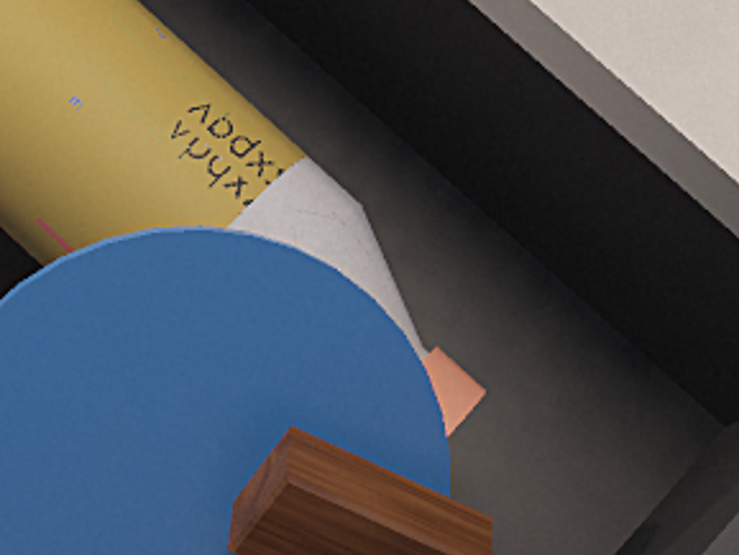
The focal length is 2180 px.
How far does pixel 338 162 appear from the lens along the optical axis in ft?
1.639

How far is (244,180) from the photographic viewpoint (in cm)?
40.6

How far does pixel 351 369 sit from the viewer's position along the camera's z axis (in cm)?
39.8

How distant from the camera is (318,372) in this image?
0.397 meters

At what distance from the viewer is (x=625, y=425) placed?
1.617 ft
